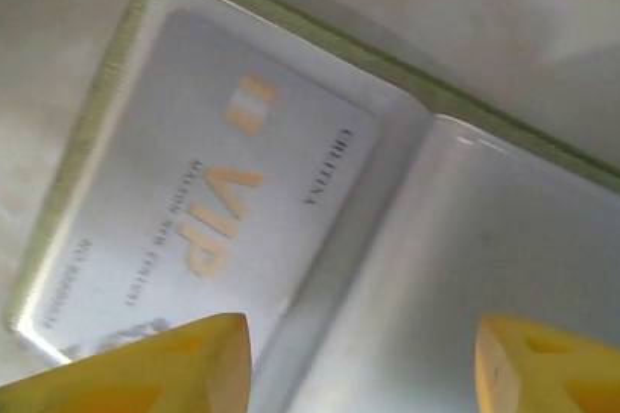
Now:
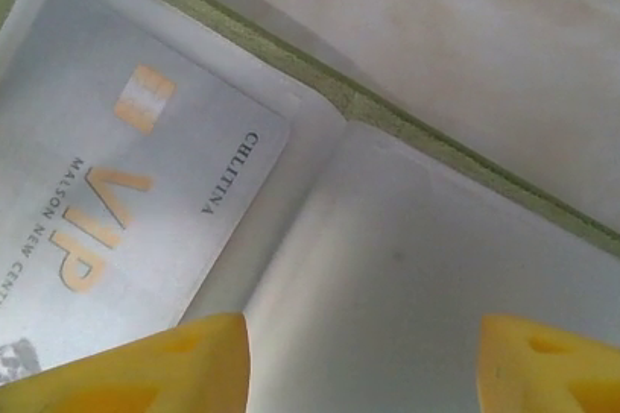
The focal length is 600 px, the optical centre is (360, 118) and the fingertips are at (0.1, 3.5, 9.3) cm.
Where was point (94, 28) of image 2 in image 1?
[204, 46]
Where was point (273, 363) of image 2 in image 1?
[377, 337]
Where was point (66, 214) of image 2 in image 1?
[189, 210]
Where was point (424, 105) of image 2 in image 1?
[504, 95]
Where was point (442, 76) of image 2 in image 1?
[521, 68]
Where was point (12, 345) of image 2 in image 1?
[151, 323]
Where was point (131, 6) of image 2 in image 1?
[235, 25]
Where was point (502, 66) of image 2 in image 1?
[579, 53]
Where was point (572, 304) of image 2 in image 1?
out of view
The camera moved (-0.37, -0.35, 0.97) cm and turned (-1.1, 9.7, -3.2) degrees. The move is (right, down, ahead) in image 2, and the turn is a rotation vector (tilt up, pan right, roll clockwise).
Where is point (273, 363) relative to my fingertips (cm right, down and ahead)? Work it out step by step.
In image 1: (377, 337)
Lens distortion: small
Without the rotation = (377, 337) rotated by (1.1, -9.7, 3.2) degrees = (263, 324)
Disparity in y = 324 − 363 = -39 px
Pixels from centre = 324 − 118 = 206 px
Depth = (focal length × move down − pixels from centre × move ahead) / disparity = (600 × (-0.35) − 206 × 0.97) / (-39) = (-210 − 199.82) / (-39) = -409.82 / (-39) = 10.5 cm
Right of the camera = (x − centre x) × depth / focal length = (273 − 360) × 10.5 / 600 = -1.5 cm
Down from the camera = (y − centre y) × depth / focal length = (363 − 118) × 10.5 / 600 = 4.3 cm
Offset = (right, down, depth) − fingertips = (-1.5, 4.3, 10.5) − (0.1, 3.5, 9.3) = (-1.6, 0.8, 1.2) cm
Would the fingertips close on that exact spot? maybe
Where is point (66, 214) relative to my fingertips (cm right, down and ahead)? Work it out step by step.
In image 1: (189, 210)
Lens distortion: small
Without the rotation = (189, 210) rotated by (1.1, -9.7, 3.2) degrees = (68, 191)
Disparity in y = 191 − 214 = -23 px
Pixels from centre = 191 − 118 = 73 px
Depth = (focal length × move down − pixels from centre × move ahead) / disparity = (600 × (-0.35) − 73 × 0.97) / (-23) = (-210 − 70.81) / (-23) = -280.81 / (-23) = 12.2 cm
Right of the camera = (x − centre x) × depth / focal length = (66 − 360) × 12.2 / 600 = -6.0 cm
Down from the camera = (y − centre y) × depth / focal length = (214 − 118) × 12.2 / 600 = 2.0 cm
Offset = (right, down, depth) − fingertips = (-6.0, 2.0, 12.2) − (0.1, 3.5, 9.3) = (-6.1, -1.5, 2.9) cm
Would the fingertips close on that exact spot? no
